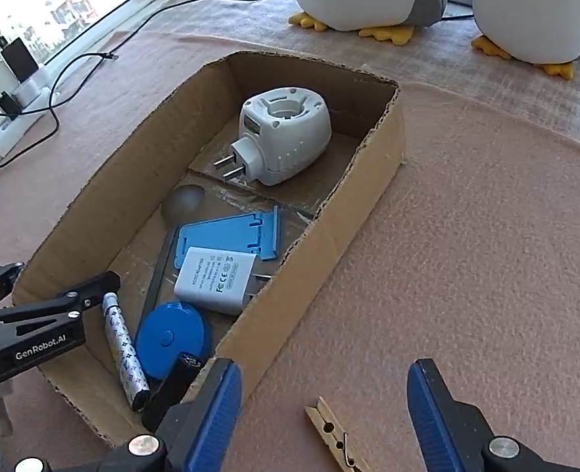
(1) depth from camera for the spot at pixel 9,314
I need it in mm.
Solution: 198 mm
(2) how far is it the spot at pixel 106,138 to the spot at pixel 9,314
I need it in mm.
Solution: 264 mm
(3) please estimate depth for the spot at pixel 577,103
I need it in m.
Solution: 0.279 m
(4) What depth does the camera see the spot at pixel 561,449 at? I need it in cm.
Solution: 15.6 cm
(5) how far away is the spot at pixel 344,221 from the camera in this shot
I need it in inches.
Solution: 8.9 in
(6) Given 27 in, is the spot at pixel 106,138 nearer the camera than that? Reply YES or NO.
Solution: YES
